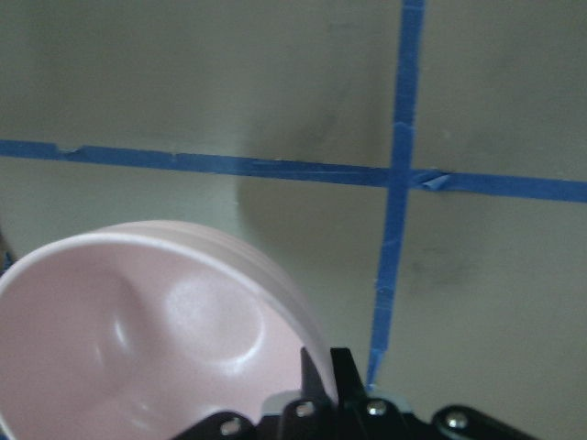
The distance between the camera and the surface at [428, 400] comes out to 244 millimetres.
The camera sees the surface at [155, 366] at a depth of 190 millimetres.
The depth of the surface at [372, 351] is 241 millimetres.
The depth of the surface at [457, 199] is 205 millimetres.
